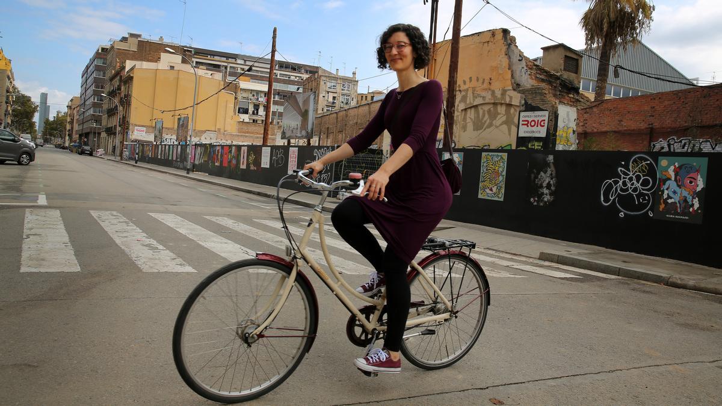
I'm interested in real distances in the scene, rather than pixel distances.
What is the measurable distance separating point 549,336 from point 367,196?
241cm

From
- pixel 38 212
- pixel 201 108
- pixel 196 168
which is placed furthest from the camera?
pixel 201 108

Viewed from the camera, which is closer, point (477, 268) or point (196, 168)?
point (477, 268)

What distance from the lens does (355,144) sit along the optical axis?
3244 mm

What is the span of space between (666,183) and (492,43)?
1390cm

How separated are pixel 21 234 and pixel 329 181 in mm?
15778

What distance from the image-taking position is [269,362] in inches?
111

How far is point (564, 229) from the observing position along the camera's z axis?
12078 mm

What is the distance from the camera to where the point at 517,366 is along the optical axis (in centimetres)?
353

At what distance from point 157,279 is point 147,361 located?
221 cm

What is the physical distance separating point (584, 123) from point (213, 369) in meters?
21.3

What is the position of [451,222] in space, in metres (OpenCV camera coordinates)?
(2.60, 0.57, 14.80)

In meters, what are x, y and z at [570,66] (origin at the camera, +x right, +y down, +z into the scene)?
(9.89, -6.44, 24.30)

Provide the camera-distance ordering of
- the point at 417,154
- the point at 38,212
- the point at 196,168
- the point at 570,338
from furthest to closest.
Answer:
the point at 196,168, the point at 38,212, the point at 570,338, the point at 417,154

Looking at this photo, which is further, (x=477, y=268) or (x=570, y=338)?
(x=570, y=338)

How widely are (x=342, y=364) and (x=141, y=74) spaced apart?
73293 millimetres

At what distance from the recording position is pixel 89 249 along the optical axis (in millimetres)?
6574

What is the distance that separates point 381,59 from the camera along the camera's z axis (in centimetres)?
323

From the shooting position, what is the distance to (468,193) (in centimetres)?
1460

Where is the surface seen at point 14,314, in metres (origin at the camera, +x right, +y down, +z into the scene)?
(-2.63, 0.84, 3.91)

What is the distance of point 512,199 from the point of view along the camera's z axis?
43.8 feet

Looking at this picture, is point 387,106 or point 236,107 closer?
point 387,106

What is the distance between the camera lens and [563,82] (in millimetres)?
22453
